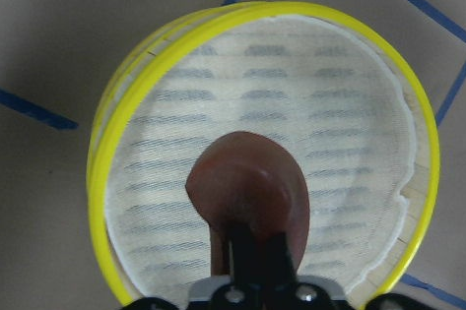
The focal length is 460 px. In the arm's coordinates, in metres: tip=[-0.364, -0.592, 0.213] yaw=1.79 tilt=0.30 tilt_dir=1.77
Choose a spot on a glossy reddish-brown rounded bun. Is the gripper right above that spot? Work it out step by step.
Glossy reddish-brown rounded bun: pixel (245, 180)
Spot straight below the gripper: (181, 165)
Gap right in the image ≈ -0.002 m
Gap up in the image ≈ 0.027 m, ignoring height (the point only appears below the landing spot because of the viewpoint)
Image right, in the arm's axes = (cos(yaw), sin(yaw)) = (cos(1.79), sin(1.79)) = (-0.217, 0.976)
Image up, in the arm's axes = (-sin(yaw), cos(yaw)) = (-0.976, -0.217)
Move = gap right × image right + gap up × image up = -0.002 × (-0.217, 0.976) + 0.027 × (-0.976, -0.217) = (-0.026, -0.008) m
New position = tip + move = (-0.364, -0.592) + (-0.026, -0.008) = (-0.390, -0.600) m
Distance to move = √((-0.026)² + (-0.008)²) = 0.027 m
Lined up (within 0.02 m)? 0.027 ≥ 0.02, so no
